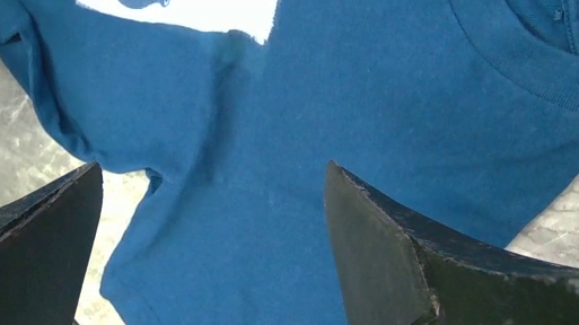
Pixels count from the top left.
Could you tell me how far to the left or right the navy shirt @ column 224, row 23 is from the fingers, in centimeters? Tell me briefly. Roughly 0.2 cm to the right.
How far is the navy shirt from me, looking through this camera, in centimeters? Answer in a sentence. It's roughly 28.9 cm from the lens.
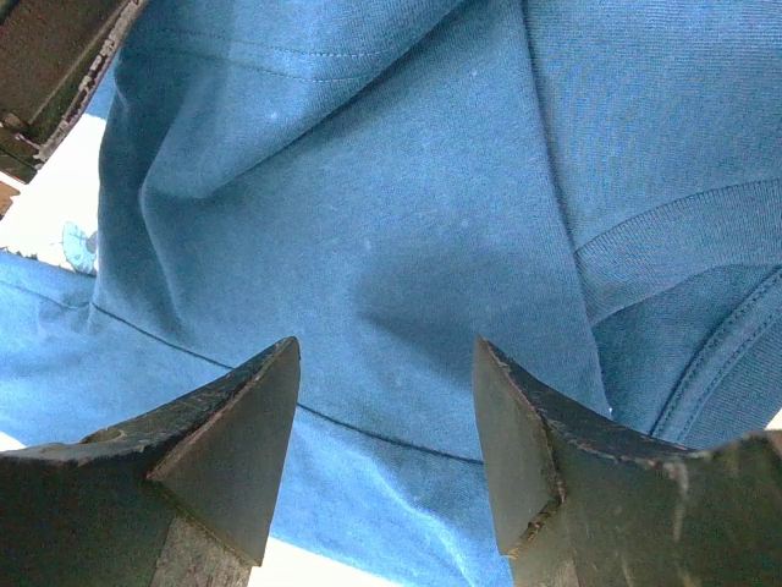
How far is the cloth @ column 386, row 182 from me, looking through this camera, in centimeters? Answer in a sentence. It's roughly 15.2 cm from the lens.
